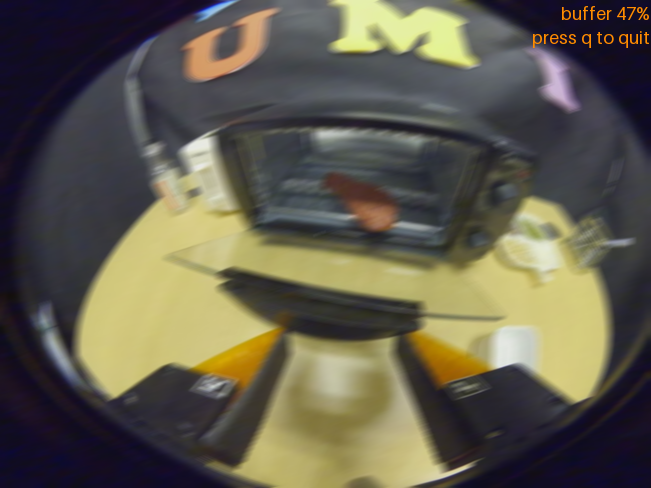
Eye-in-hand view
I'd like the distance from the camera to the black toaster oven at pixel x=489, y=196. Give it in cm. 16.9
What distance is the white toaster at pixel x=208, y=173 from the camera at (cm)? 31.2
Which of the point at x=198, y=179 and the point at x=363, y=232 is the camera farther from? point at x=198, y=179
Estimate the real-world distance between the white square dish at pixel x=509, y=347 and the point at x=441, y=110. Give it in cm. 38.1
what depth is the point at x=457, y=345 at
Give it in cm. 18.5
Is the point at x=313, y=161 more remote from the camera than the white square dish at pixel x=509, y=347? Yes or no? Yes
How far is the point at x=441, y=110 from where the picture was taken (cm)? 22.7
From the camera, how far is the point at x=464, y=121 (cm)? 17.2
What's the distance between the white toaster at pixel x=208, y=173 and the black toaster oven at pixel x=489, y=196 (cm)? 39.9
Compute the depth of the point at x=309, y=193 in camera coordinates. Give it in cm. 32.8
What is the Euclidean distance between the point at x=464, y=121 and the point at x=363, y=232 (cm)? 20.9
